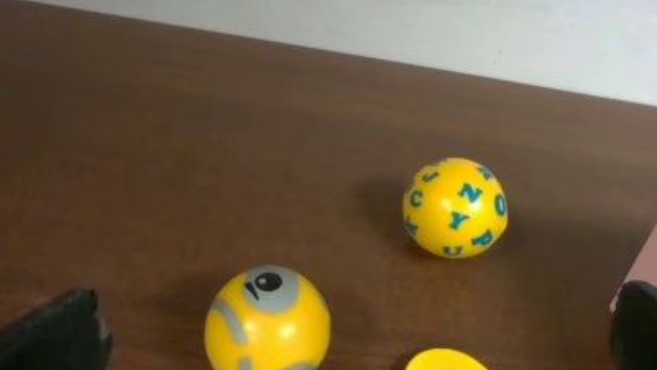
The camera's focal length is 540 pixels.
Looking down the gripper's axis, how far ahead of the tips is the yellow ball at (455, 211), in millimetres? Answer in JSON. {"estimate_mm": 193}
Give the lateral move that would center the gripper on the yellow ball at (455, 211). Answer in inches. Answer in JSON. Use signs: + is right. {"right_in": 2.1}
